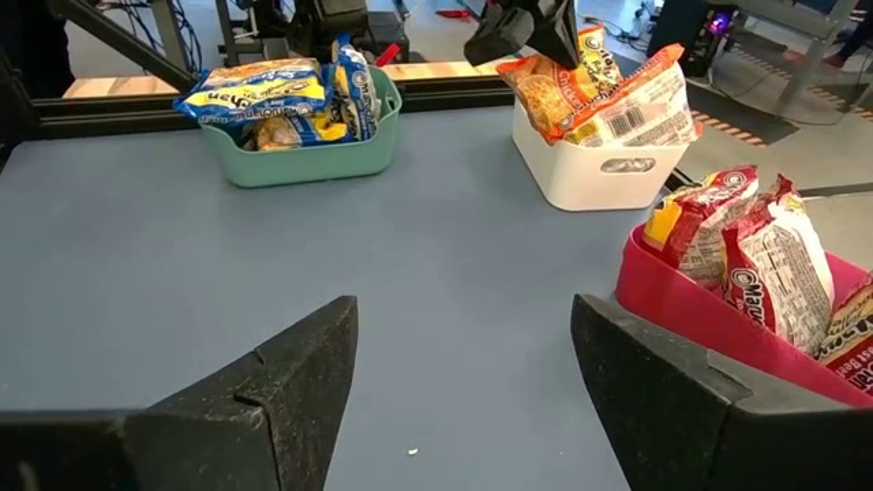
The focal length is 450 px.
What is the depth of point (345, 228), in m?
0.44
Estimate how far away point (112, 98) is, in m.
0.56
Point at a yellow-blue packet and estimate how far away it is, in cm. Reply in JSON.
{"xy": [352, 81], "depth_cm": 44.7}
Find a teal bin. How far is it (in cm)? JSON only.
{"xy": [255, 169], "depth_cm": 45.1}
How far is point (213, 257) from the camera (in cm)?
39.8
